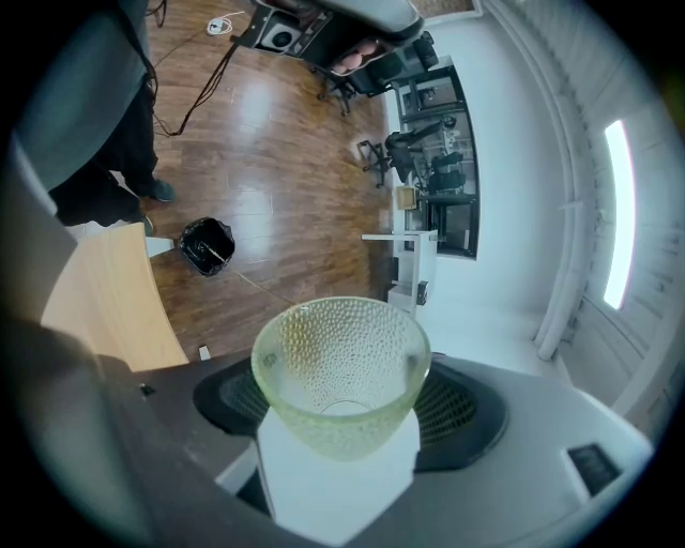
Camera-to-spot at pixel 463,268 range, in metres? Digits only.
2.07

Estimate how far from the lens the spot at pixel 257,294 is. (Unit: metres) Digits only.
1.09

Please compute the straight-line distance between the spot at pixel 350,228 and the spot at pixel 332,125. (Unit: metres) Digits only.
1.17

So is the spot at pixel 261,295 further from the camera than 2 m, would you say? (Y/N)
N

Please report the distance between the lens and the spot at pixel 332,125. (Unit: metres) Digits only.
1.41

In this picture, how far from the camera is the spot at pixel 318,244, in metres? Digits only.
1.48

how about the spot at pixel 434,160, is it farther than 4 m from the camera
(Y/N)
N

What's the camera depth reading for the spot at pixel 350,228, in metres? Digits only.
1.80

